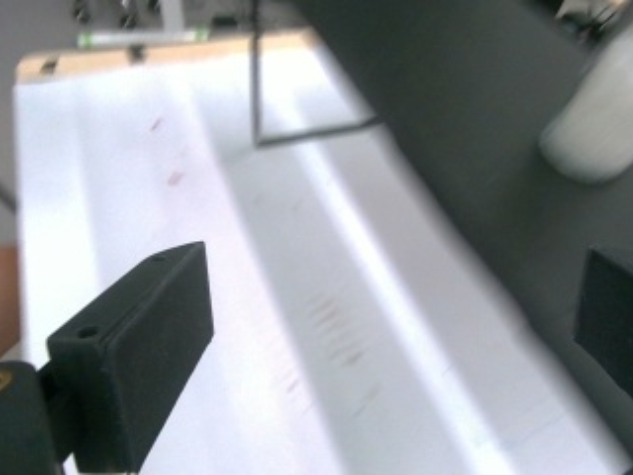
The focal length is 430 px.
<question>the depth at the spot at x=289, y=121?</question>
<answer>approximately 53.8 cm</answer>
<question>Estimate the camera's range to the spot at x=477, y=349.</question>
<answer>approximately 37.0 cm</answer>
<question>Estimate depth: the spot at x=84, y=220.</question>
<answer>approximately 41.4 cm</answer>
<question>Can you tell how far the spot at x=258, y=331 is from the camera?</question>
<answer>approximately 36.1 cm</answer>
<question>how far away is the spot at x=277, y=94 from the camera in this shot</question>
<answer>approximately 57.2 cm</answer>
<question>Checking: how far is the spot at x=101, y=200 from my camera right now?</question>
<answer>approximately 43.0 cm</answer>
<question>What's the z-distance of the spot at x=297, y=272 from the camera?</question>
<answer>approximately 40.1 cm</answer>
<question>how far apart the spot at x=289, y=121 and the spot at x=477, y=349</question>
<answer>approximately 34.3 cm</answer>
